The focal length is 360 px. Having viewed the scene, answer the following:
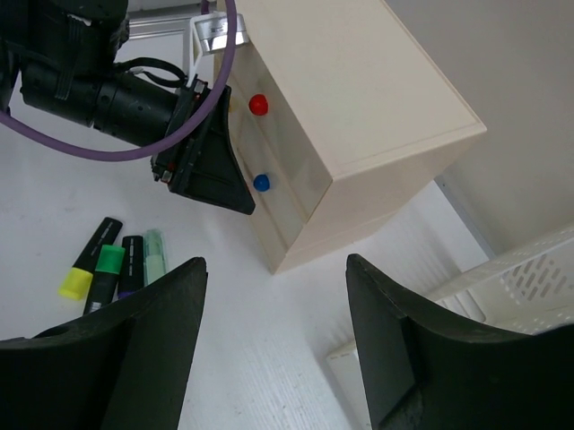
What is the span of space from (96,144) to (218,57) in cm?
23.1

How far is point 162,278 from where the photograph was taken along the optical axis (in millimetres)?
118

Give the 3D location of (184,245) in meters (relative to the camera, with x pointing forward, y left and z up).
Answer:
(0.455, 0.134, -0.036)

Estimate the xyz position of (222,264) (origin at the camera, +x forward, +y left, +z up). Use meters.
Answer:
(0.456, 0.085, -0.061)

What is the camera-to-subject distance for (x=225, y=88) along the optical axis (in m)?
0.286

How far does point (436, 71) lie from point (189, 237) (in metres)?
0.341

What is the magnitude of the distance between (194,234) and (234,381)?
18.7cm

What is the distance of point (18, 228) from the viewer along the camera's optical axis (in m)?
0.419

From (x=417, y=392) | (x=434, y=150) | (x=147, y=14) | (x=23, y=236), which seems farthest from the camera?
(x=147, y=14)

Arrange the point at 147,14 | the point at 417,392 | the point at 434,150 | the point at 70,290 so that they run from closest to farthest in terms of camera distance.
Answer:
the point at 417,392, the point at 434,150, the point at 70,290, the point at 147,14

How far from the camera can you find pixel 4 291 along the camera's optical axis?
0.388 metres

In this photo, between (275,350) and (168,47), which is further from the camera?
(168,47)

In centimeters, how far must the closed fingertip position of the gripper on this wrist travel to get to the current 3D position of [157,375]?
6.7

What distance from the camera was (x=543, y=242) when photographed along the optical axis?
1.200 ft

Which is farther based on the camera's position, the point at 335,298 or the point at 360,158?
the point at 335,298

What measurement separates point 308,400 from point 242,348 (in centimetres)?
9.6

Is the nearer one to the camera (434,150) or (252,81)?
(434,150)

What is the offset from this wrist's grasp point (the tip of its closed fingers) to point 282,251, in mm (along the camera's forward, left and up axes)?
(253, 1, -19)

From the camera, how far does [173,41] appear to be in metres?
0.609

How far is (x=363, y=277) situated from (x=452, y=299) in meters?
0.446

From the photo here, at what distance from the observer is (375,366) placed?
10.2cm

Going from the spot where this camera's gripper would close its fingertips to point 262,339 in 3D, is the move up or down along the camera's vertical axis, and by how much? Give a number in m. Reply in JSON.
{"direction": "down", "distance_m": 0.128}

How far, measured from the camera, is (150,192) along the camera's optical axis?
477 mm

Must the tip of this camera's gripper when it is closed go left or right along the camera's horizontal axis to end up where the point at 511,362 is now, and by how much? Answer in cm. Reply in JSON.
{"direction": "right", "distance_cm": 3.3}

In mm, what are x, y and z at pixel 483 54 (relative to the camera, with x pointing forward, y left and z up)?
(485, -270, 227)

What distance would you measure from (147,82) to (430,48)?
0.462 metres

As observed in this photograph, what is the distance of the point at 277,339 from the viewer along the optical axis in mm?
431
